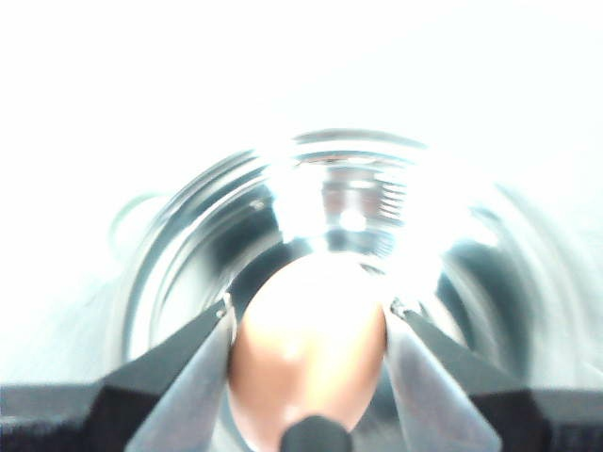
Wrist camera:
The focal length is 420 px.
1. Camera distance of the egg located at column 306, row 349 in centimetres? Leave out the unit.
10.8
2. what's the real distance the egg located at column 306, row 349 to pixel column 514, row 73
(Unit: centimetres) Leave out the unit.
42.4
3. I want to know how far pixel column 215, row 242 is from the camera. (Unit: centimetres) Leave out the unit.
24.3
